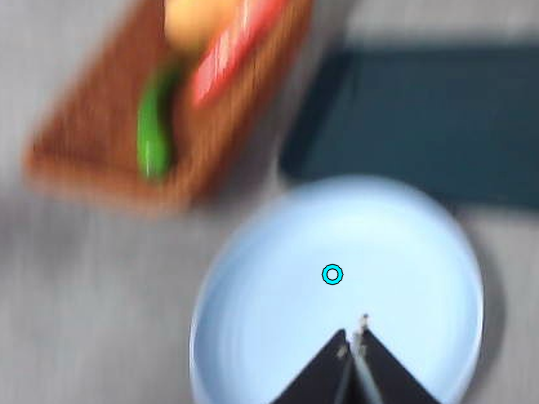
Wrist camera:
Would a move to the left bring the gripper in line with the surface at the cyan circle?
Yes

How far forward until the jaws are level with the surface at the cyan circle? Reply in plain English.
Roughly 27.7 centimetres.

